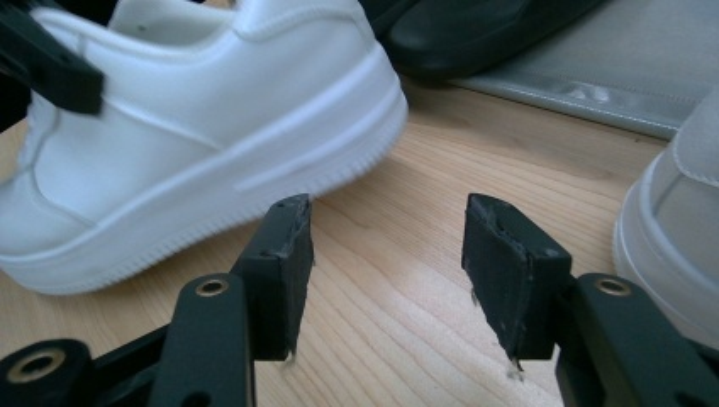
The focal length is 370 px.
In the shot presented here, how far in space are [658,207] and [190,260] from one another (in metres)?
0.233

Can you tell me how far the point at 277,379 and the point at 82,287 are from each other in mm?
127

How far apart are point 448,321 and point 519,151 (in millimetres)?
108

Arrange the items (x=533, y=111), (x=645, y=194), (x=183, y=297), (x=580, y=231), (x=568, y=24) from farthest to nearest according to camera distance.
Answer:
1. (x=568, y=24)
2. (x=533, y=111)
3. (x=580, y=231)
4. (x=645, y=194)
5. (x=183, y=297)

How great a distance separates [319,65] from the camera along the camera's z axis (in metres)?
0.156

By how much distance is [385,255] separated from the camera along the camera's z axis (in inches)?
7.59

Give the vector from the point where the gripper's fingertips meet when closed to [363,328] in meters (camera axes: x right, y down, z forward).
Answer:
(-0.006, 0.050, 0.060)

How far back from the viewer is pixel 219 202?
0.179 meters

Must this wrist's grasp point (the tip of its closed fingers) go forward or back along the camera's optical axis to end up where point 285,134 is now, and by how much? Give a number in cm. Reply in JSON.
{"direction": "forward", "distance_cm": 5.1}

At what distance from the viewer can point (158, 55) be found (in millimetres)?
143

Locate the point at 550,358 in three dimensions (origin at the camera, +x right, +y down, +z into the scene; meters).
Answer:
(0.042, 0.033, 0.079)

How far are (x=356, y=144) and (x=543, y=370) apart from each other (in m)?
0.122

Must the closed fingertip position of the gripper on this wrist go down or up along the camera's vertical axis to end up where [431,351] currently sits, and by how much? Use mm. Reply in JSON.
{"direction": "down", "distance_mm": 55}

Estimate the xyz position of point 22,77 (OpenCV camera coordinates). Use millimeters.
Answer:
(-125, -48, 137)

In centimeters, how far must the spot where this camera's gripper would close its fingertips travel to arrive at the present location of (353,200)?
11.0

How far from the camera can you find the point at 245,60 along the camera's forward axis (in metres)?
0.145

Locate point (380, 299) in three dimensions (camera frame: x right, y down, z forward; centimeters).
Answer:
(1.1, 4.6, 17.9)

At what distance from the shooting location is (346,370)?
16.3cm

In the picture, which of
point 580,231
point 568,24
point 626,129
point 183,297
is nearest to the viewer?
point 183,297

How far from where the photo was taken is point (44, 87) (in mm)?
137

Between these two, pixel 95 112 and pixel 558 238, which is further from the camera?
pixel 558 238

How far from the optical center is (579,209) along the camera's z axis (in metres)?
0.178

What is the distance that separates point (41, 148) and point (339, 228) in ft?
0.493

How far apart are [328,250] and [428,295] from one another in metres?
0.061

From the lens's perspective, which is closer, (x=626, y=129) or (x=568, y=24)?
(x=626, y=129)

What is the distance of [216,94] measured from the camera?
149 millimetres

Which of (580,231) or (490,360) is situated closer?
(490,360)
